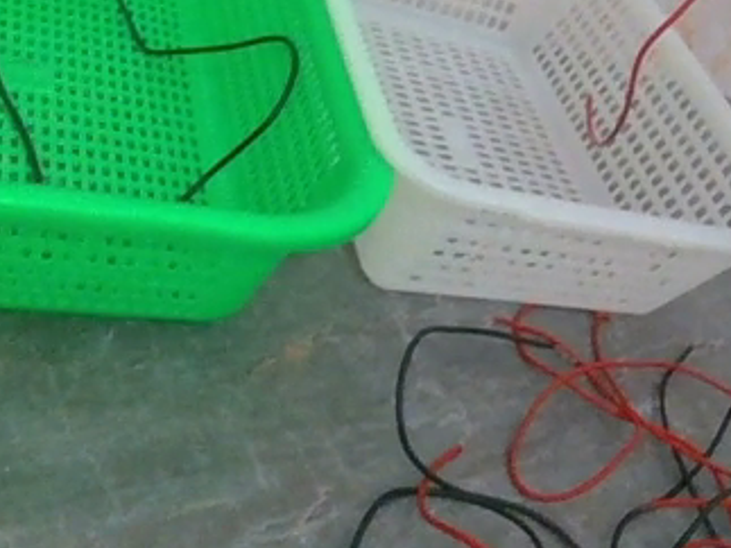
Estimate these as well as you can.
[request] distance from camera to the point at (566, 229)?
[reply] 0.405 metres
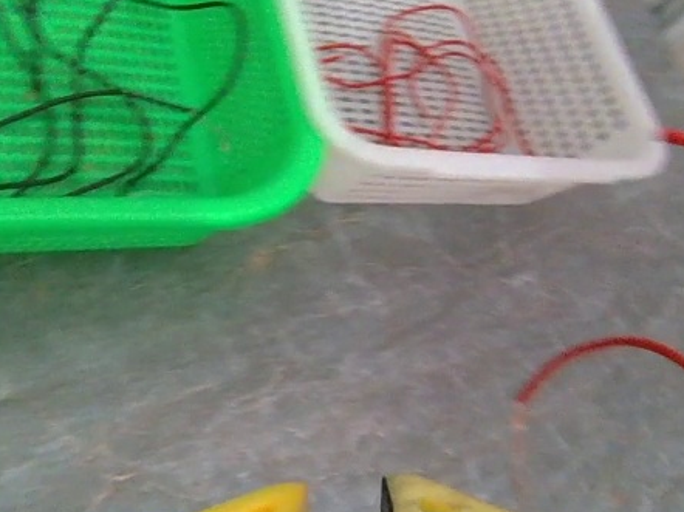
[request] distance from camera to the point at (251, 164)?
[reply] 0.345 metres
